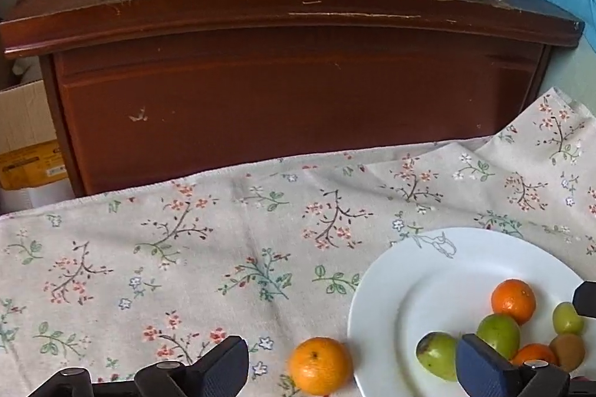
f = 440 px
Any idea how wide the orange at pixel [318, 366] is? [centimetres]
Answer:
About 3.5 centimetres
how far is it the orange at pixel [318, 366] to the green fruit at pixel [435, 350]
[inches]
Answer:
About 2.7 inches
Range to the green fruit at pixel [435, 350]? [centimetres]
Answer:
About 24.9 centimetres
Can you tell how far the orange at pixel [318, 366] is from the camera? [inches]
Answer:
About 9.1 inches
